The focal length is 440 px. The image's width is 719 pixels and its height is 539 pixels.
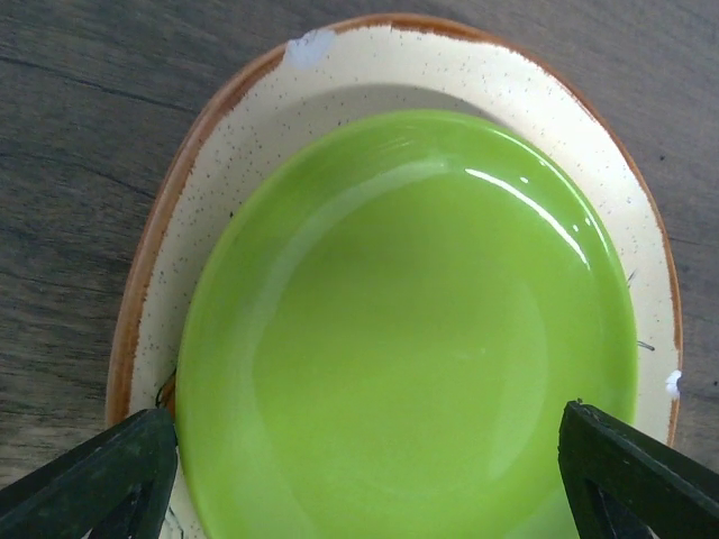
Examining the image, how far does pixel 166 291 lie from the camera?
10.0 cm

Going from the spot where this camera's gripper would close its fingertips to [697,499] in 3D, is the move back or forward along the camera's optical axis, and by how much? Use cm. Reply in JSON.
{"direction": "back", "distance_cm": 3.8}

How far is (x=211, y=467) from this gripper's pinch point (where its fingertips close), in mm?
41

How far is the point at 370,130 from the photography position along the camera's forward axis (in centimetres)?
12.2

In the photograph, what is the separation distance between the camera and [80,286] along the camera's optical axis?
112mm

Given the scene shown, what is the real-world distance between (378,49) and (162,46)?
6.1 centimetres

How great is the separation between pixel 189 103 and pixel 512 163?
0.102 m

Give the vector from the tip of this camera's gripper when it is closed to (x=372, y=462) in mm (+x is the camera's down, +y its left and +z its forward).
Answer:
(23, -2, 39)

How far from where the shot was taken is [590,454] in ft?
0.268

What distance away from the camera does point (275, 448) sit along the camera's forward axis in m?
0.121

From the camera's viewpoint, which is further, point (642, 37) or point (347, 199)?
point (642, 37)

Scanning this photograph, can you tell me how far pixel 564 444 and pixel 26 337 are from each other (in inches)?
5.05

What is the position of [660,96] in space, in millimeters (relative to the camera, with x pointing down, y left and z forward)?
(-90, -150, 221)

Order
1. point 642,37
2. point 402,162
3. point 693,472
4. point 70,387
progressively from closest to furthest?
point 693,472 → point 70,387 → point 402,162 → point 642,37

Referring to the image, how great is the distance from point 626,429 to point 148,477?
0.089m

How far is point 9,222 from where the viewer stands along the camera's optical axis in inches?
4.21

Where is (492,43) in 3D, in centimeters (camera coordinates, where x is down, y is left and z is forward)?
(-7.3, -4.1, 13.8)

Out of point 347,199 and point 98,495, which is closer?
point 98,495

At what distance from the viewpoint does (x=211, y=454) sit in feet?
0.350

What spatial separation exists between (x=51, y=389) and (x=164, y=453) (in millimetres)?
42

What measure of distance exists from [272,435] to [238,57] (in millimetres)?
112

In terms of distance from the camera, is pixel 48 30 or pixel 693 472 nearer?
pixel 693 472

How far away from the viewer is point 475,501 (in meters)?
0.147

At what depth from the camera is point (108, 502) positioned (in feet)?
0.235

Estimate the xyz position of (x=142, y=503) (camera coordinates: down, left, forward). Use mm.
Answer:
(43, 42, 82)

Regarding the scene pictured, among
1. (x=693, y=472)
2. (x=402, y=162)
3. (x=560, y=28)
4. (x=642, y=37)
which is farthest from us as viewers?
(x=642, y=37)

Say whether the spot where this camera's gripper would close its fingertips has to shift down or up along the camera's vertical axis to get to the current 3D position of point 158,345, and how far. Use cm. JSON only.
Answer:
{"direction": "up", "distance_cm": 1.8}
